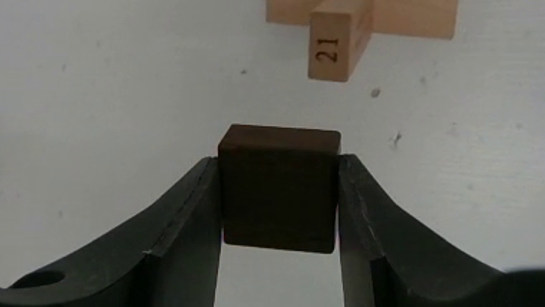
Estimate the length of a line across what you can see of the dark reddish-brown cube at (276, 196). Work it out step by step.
Actual size ≈ 3.2 cm
Opposite edges: (273, 249), (280, 127)
Apparent size = √((280 - 273)² + (249 - 127)²) = 122 px
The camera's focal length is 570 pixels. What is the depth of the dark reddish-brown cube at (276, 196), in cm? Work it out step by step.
Distance = focal length × actual size / apparent size = 570 × 3.2 / 122 = 15.0 cm
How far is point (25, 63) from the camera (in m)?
0.333
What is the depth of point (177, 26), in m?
0.303
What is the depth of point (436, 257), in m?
0.080
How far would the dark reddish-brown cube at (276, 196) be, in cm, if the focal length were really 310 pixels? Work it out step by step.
Distance = focal length × actual size / apparent size = 310 × 3.2 / 122 = 8.1 cm
